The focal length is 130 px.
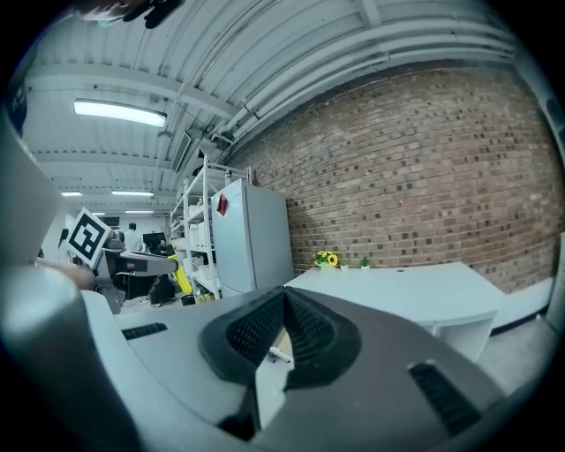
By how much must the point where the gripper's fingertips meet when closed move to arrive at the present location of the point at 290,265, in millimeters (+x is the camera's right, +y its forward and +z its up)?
(66, 1153, -334)

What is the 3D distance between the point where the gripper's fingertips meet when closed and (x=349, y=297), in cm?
65.2

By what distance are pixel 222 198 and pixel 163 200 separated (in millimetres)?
4976

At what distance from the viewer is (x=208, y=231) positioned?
3.802 feet

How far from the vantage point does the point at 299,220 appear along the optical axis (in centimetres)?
129.9

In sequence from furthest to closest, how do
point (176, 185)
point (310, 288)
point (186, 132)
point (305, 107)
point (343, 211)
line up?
point (176, 185) → point (186, 132) → point (305, 107) → point (343, 211) → point (310, 288)

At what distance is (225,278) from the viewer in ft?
3.491

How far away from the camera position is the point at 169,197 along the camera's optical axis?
3.825 m

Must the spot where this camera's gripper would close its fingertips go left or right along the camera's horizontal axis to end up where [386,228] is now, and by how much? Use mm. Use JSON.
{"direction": "right", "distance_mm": 748}

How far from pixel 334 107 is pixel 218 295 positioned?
2.132m

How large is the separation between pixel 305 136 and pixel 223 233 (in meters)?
1.216

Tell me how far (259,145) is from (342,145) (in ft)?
3.670

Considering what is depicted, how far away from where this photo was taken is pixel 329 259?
0.976 metres

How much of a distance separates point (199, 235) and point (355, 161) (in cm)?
172.2

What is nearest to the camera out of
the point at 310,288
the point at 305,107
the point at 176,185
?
the point at 310,288

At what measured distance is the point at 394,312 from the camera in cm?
38.4

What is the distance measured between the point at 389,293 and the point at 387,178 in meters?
0.777

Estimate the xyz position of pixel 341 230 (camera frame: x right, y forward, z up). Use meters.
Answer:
(0.466, 1.056, -0.047)

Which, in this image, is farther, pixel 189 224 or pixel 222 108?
pixel 189 224

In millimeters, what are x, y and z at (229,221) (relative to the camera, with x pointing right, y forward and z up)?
(-415, 970, 31)

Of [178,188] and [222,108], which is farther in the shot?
[178,188]

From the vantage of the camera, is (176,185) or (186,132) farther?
(176,185)

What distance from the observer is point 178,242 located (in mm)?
2273

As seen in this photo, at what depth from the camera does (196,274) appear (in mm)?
1610

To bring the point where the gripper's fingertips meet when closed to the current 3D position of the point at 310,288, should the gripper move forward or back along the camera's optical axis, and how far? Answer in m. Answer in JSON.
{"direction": "forward", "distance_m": 0.663}

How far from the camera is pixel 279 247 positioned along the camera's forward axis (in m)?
1.155

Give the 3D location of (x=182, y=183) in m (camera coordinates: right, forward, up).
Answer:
(-3.183, 3.467, 1.308)
